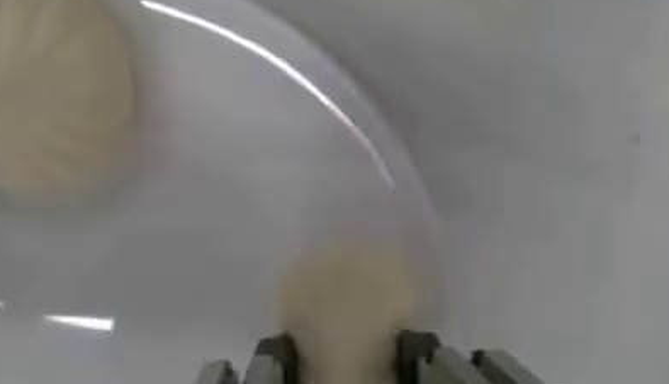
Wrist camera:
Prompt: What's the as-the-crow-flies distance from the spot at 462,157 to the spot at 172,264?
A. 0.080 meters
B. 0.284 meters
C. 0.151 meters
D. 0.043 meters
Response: C

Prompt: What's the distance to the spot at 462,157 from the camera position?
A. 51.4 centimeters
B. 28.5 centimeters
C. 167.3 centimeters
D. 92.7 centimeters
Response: B

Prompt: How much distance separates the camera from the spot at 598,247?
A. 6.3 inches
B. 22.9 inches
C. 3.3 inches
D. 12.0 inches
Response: D

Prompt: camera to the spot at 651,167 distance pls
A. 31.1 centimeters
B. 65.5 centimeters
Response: A

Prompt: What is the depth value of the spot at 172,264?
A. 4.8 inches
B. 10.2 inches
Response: B

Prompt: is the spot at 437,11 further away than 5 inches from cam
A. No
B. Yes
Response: B

